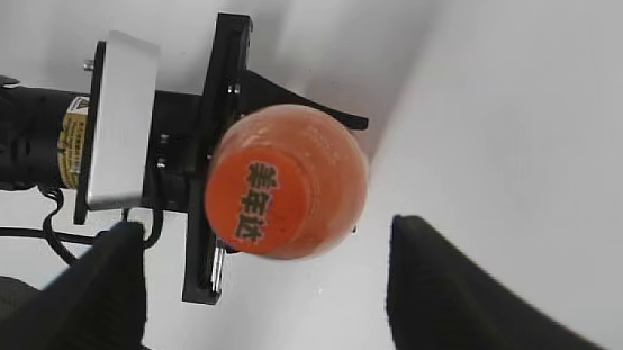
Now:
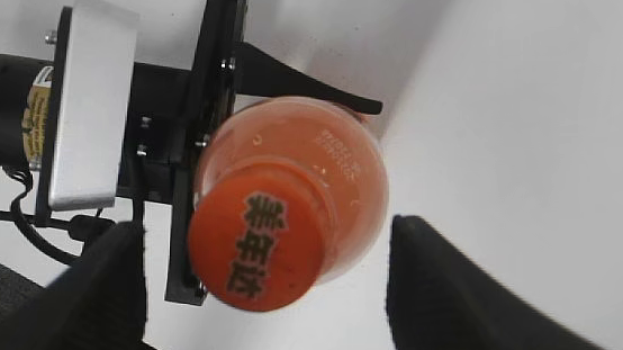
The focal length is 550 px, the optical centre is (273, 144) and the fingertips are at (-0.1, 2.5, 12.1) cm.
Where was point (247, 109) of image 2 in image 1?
[249, 115]
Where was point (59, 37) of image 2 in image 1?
[95, 65]
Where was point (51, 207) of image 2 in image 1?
[88, 205]
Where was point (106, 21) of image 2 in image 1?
[133, 52]
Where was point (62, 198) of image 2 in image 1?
[97, 197]
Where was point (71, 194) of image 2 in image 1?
[105, 193]
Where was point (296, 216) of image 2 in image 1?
[285, 178]
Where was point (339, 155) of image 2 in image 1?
[322, 144]
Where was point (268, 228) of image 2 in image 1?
[264, 187]
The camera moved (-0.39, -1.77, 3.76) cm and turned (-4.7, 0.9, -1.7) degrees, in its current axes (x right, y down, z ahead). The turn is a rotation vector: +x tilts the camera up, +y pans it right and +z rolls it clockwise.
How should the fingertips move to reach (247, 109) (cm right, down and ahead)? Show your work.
In image 1: (249, 115)
Lens distortion: small
Corrected for the turn = (249, 115) rotated by (4.7, -0.9, 1.7) degrees = (242, 69)
Disparity in y = 69 - 109 = -40 px
Pixels from centre = 69 - 144 = -75 px
Depth = (focal length * move down - pixels from centre * move ahead) / disparity = (550 * (-1.77) - (-75) * 3.76) / (-40) = (-973.5 - (-282)) / (-40) = -691.5 / (-40) = 17.3 cm
Right of the camera = (x - centre x) * depth / focal length = (247 - 273) * 17.3 / 550 = -0.8 cm
Down from the camera = (y - centre y) * depth / focal length = (109 - 144) * 17.3 / 550 = -1.1 cm
Offset = (right, down, depth) - fingertips = (-0.8, -1.1, 17.3) - (-0.1, 2.5, 12.1) = (-0.7, -3.6, 5.2) cm
Would closing now pinch that exact spot? no
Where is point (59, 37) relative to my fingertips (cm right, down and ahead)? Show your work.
In image 1: (95, 65)
Lens distortion: small
Corrected for the turn = (95, 65) rotated by (4.7, -0.9, 1.7) degrees = (86, 12)
Disparity in x = 86 - 59 = 27 px
Pixels from centre = 86 - 273 = -187 px
Depth = (focal length * move right - pixels from centre * move ahead) / disparity = (550 * (-0.39) - (-187) * 3.76) / 27 = (-214.5 - (-703.12)) / 27 = 488.62 / 27 = 18.1 cm
Right of the camera = (x - centre x) * depth / focal length = (59 - 273) * 18.1 / 550 = -7.0 cm
Down from the camera = (y - centre y) * depth / focal length = (37 - 144) * 18.1 / 550 = -3.5 cm
Offset = (right, down, depth) - fingertips = (-7.0, -3.5, 18.1) - (-0.1, 2.5, 12.1) = (-6.9, -6.0, 6.0) cm
Would closing now pinch that exact spot? no
